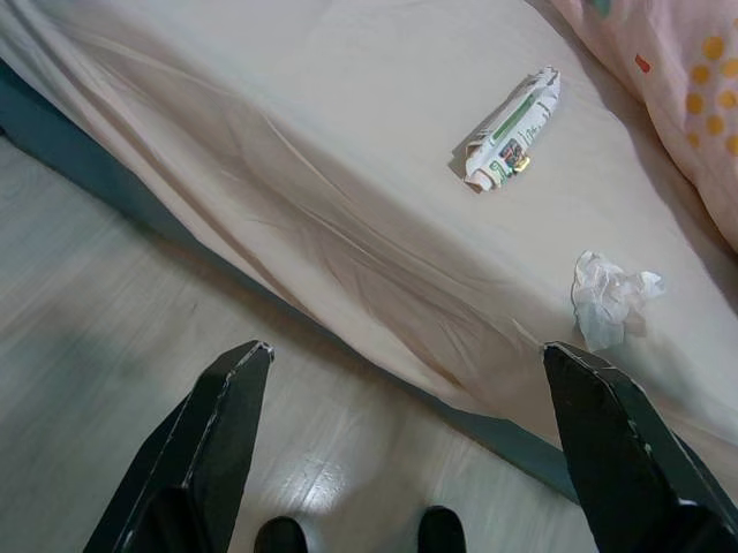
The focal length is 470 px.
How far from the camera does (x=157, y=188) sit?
0.44 metres

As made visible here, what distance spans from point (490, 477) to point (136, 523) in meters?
0.77

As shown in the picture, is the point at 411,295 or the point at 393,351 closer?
the point at 411,295

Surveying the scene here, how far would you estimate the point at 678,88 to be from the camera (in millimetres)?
391

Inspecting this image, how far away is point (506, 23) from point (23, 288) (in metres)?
0.71

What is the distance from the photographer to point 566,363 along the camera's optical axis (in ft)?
0.33

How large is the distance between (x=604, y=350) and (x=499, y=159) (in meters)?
0.17

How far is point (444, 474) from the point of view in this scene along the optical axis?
2.345 feet

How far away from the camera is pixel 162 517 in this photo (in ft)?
0.22

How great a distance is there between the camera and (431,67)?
40.3cm

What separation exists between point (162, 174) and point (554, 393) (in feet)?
1.36

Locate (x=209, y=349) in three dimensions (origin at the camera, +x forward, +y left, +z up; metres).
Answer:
(0.689, 0.232, -0.116)

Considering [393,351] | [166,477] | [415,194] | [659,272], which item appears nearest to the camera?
[166,477]

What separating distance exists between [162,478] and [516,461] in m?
0.75

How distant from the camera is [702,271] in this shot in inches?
16.33

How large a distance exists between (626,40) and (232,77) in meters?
0.34

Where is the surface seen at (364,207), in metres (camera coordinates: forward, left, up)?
(0.363, 0.002, 0.048)

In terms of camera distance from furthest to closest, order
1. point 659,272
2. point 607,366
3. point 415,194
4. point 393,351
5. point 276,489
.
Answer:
point 276,489 > point 393,351 > point 659,272 > point 415,194 > point 607,366

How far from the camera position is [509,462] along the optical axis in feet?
2.47

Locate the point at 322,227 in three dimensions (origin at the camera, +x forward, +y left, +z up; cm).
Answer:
(40.0, 3.8, 3.7)

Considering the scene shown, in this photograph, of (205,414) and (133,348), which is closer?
(205,414)

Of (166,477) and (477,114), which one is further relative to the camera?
(477,114)

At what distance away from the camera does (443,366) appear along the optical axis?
1.561 ft
